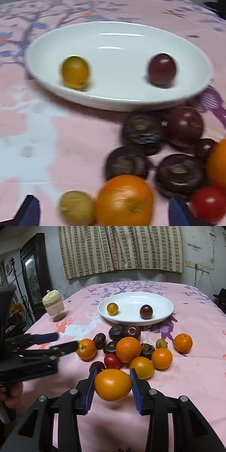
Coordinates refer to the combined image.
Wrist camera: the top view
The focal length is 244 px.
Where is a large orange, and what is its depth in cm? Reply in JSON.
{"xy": [125, 206], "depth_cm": 14.9}
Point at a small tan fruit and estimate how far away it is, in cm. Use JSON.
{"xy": [77, 209], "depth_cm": 16.1}
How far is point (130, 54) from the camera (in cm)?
37.3
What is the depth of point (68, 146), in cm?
22.9
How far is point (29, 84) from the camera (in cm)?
30.5
